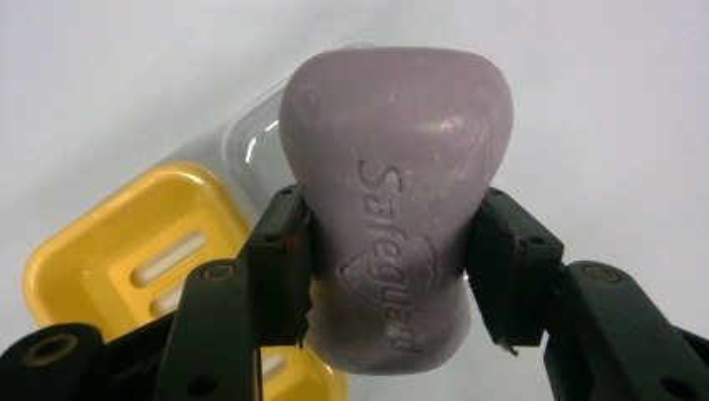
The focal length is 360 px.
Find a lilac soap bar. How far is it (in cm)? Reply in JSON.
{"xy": [397, 112], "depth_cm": 7.2}
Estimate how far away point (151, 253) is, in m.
0.172
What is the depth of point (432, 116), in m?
0.072
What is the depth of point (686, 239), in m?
0.178
